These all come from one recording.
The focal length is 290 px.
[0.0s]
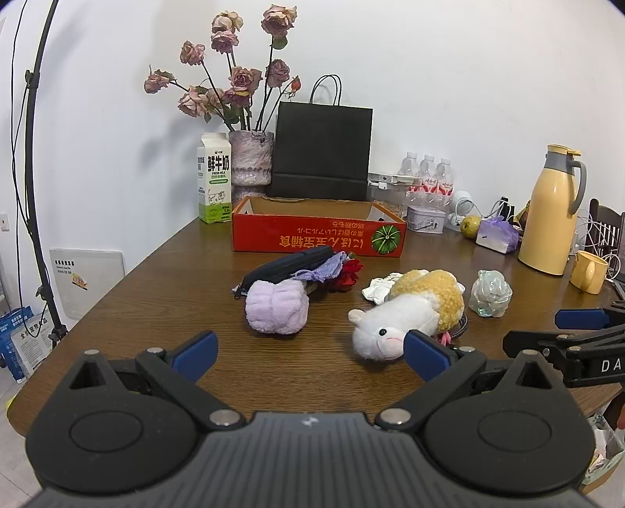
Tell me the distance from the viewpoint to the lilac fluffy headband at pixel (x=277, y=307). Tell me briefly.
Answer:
27.6cm.
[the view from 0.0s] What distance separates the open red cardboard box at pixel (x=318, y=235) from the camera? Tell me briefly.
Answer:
The open red cardboard box at pixel (x=318, y=235) sits about 53.0cm away.
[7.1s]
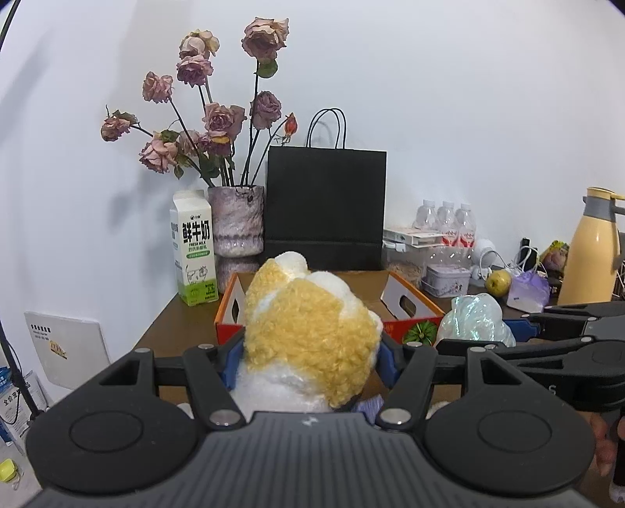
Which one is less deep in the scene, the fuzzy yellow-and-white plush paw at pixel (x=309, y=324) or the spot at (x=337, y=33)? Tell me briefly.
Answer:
The closer one is the fuzzy yellow-and-white plush paw at pixel (x=309, y=324).
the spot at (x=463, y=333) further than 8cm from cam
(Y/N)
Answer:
Y
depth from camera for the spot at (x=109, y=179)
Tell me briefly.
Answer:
Roughly 64.1cm.
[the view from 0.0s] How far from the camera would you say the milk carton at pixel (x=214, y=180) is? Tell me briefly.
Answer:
Roughly 68.9cm.
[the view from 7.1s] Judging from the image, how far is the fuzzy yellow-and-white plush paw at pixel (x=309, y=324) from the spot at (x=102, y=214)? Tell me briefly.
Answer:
About 82.0cm apart.
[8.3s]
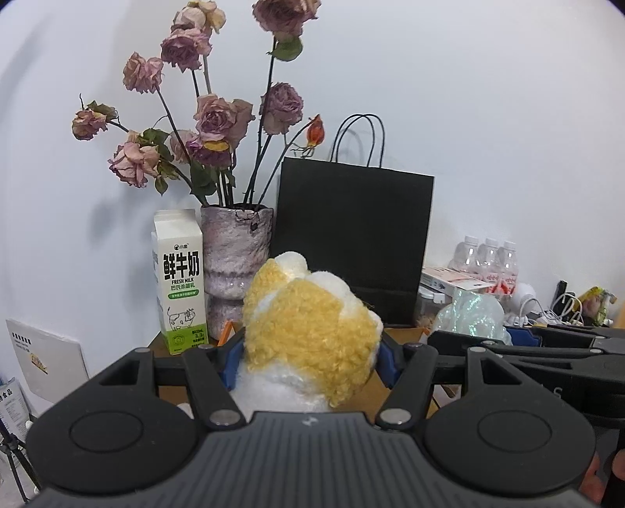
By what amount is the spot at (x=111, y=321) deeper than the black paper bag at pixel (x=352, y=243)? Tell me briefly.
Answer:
13.0cm, approximately.
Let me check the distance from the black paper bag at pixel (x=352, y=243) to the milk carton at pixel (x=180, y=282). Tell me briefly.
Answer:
My estimate is 28.0cm.
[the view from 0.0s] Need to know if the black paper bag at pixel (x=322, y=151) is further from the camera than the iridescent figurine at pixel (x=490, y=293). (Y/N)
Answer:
Y
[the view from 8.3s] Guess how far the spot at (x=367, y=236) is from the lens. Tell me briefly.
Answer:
Roughly 46.8cm.
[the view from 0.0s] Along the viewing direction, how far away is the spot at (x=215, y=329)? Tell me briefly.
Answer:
The camera is 30.0cm from the spot at (x=215, y=329).
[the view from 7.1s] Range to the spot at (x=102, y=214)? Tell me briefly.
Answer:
Depth: 66.2cm.
